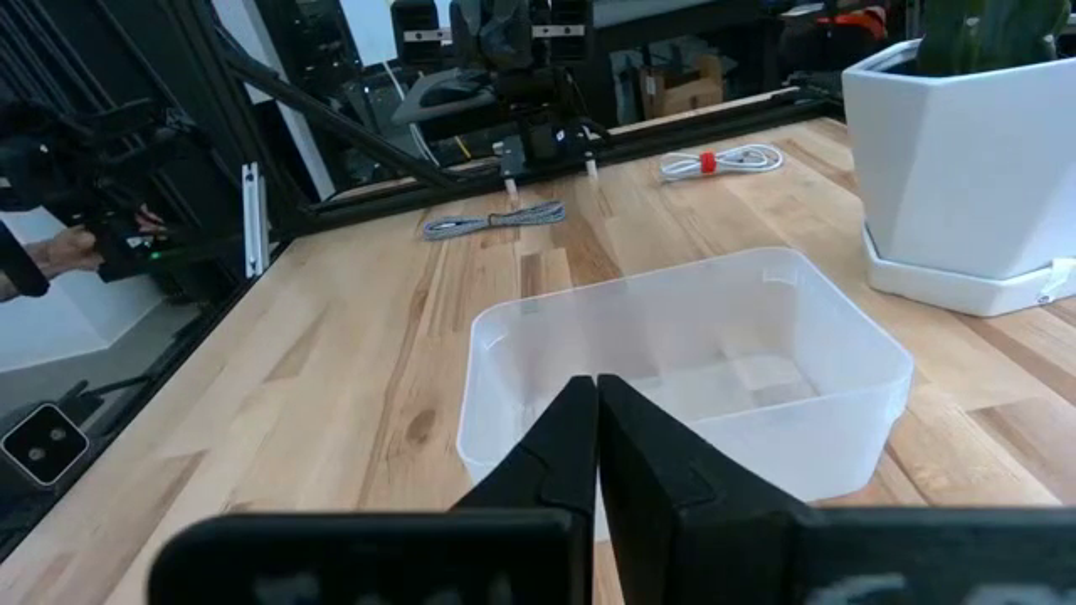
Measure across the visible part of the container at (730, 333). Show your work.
True size ≈ 20.8 cm
Opposite edges: (469, 356), (909, 381)
Apparent size = √((909 - 469)² + (381 - 356)²) = 441 px
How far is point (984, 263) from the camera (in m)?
0.316
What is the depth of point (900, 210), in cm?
32.7
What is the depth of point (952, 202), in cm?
30.5
